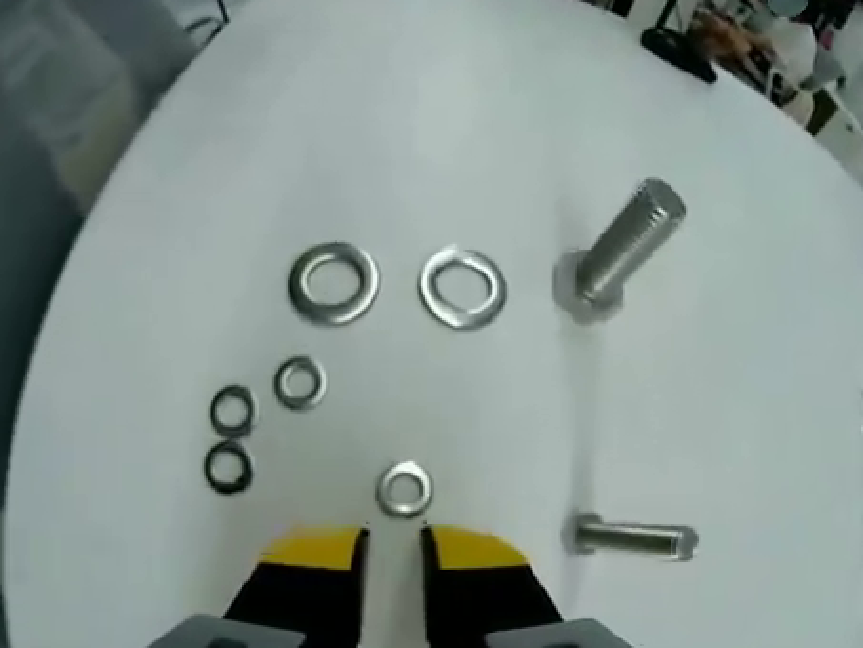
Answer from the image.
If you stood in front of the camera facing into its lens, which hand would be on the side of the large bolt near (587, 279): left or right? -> left
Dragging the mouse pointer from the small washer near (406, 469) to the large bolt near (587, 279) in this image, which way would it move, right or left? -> right
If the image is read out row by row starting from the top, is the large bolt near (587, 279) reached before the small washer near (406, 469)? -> yes
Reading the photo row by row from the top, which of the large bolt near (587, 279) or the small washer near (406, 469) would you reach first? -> the large bolt
